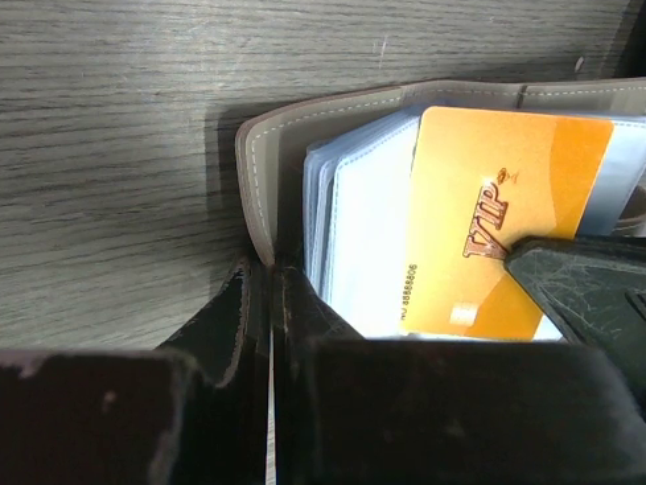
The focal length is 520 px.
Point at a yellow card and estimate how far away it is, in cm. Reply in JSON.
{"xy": [500, 177], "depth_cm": 15.5}
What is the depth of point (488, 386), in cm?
3.3
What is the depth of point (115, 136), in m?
0.114
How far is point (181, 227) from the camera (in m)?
0.134
